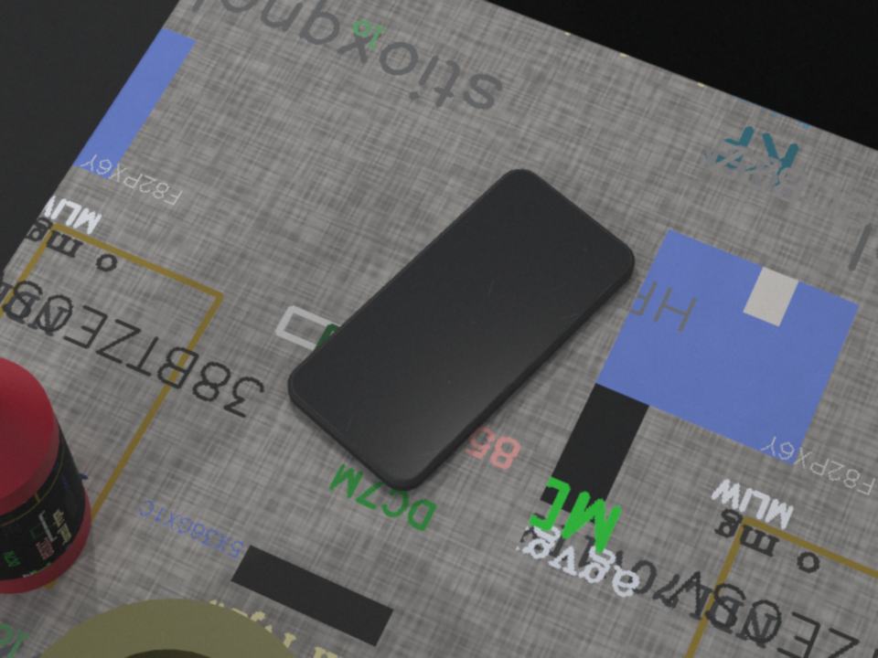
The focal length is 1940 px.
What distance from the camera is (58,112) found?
6.059 feet

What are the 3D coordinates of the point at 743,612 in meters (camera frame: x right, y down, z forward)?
(0.113, 0.105, 0.720)

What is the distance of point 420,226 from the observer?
0.79 meters

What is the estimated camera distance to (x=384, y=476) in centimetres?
73.6

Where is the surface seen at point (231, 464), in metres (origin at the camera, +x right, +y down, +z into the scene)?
(-0.080, 0.052, 0.745)

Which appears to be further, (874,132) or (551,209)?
(874,132)

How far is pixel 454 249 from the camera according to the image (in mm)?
780

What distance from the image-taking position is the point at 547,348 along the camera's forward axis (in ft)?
2.49

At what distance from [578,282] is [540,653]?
5.98 inches

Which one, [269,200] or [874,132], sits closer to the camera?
[269,200]

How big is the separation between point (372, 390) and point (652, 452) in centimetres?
11.1

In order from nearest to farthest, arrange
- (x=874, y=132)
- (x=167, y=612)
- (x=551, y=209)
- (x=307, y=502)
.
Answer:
(x=167, y=612) → (x=307, y=502) → (x=551, y=209) → (x=874, y=132)

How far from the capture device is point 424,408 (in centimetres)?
74.8

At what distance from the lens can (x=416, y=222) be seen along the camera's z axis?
2.609 ft

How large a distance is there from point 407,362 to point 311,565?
0.09m

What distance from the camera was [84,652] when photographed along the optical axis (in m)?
0.66

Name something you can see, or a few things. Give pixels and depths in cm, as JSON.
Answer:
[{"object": "phone", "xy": [460, 328], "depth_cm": 76.4}]

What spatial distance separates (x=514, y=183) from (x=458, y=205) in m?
0.03
